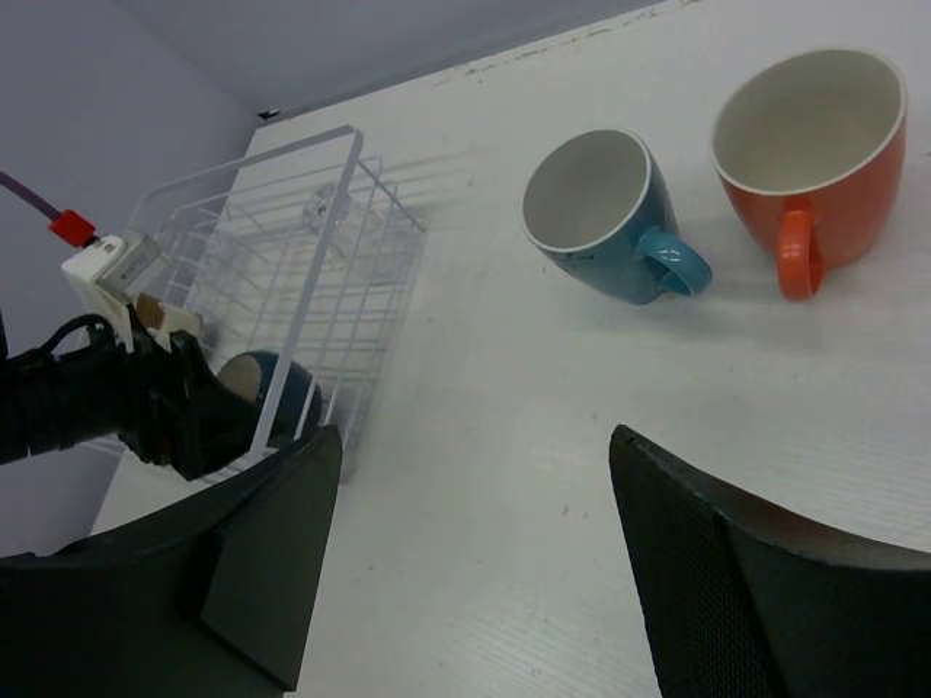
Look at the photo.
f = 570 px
To narrow the gap between the light-blue mug at (600, 217) and the orange mug at (809, 137) by nudging only the orange mug at (809, 137), which side of the orange mug at (809, 137) do you touch, right or left, in the camera's view? -> right
In the horizontal range covered by the orange mug at (809, 137) and the light-blue mug at (600, 217), is the light-blue mug at (600, 217) at the right or left end? -> left
